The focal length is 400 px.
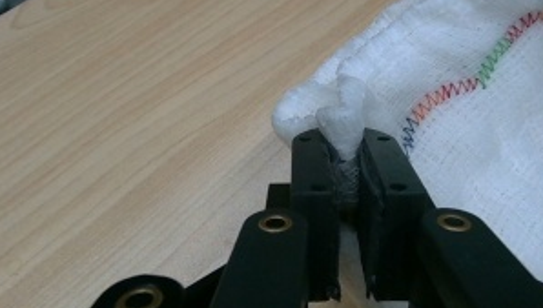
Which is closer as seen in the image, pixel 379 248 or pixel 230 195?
pixel 379 248

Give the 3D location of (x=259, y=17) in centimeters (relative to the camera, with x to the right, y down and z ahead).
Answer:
(-0.5, -6.9, 20.6)

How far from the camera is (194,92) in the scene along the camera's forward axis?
18.7 centimetres

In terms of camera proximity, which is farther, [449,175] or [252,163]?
[252,163]

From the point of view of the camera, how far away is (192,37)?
205 mm

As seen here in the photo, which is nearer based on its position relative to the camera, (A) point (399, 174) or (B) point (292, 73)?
(A) point (399, 174)

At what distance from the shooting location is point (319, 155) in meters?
0.088

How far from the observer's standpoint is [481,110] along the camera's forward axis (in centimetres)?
10.2

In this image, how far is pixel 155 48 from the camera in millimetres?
204

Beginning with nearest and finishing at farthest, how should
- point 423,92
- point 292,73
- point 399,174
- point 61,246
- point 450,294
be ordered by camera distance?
1. point 450,294
2. point 399,174
3. point 423,92
4. point 61,246
5. point 292,73

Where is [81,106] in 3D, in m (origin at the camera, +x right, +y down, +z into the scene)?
(-0.086, -0.021, 0.192)

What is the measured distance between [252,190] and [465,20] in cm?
9.5

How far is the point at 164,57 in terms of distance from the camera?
20.1 centimetres

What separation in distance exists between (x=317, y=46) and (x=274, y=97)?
0.036m

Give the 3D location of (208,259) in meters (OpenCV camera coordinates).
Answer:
(-0.023, 0.039, 0.145)

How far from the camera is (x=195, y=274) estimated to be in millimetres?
143

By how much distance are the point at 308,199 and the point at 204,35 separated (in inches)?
5.94

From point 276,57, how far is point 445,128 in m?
0.108

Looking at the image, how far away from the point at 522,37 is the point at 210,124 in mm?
122

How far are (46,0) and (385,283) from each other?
240 mm

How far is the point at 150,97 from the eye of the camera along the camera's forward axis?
0.189 m

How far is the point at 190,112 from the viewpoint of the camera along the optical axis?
18.1 centimetres

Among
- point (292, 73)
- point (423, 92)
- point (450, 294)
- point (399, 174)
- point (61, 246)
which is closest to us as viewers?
point (450, 294)
